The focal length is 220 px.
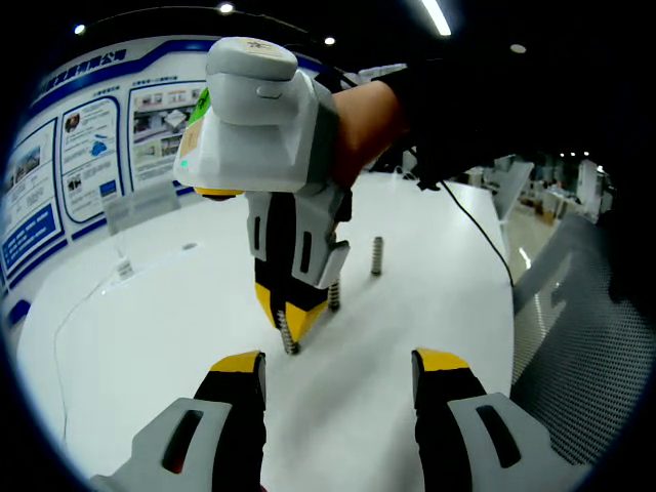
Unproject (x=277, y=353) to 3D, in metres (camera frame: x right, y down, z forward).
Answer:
(-0.056, 0.100, 0.192)

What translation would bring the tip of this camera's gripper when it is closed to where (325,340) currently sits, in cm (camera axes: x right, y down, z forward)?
(-1.2, 3.2, 9.3)

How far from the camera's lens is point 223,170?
0.228ft

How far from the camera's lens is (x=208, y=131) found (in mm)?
64

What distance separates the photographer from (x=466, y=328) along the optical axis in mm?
207

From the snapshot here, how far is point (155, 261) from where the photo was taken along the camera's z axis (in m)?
0.357

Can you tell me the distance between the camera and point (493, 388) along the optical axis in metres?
0.130

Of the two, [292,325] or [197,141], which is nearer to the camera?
[197,141]

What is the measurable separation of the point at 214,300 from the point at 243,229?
290 millimetres

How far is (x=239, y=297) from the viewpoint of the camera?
26.9cm

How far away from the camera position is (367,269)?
335 mm

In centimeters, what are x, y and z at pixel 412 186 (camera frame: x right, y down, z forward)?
(42.6, -35.7, 108.9)

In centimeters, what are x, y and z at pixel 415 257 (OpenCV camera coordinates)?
(14.4, 1.1, 36.6)

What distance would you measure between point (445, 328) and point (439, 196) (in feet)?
2.738

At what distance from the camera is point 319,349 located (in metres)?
0.198

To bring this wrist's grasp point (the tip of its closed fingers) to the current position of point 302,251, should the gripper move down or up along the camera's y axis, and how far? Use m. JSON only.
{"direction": "up", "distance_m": 0.059}

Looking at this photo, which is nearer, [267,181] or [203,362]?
[267,181]

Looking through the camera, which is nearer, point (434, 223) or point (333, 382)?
point (333, 382)

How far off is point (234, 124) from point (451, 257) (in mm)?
394

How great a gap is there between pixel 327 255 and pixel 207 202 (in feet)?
3.193

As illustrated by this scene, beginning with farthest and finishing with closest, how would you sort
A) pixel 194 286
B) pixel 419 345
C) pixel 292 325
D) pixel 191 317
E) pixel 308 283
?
pixel 194 286, pixel 191 317, pixel 419 345, pixel 292 325, pixel 308 283

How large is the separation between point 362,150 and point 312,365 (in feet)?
0.589

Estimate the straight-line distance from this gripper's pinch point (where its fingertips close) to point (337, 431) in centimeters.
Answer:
7.6

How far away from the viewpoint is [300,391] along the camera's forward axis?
0.509 ft

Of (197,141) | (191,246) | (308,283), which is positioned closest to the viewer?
(197,141)

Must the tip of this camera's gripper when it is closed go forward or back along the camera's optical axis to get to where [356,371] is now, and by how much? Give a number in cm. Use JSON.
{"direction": "forward", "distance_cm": 5.8}

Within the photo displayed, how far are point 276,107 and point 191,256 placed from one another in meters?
0.416
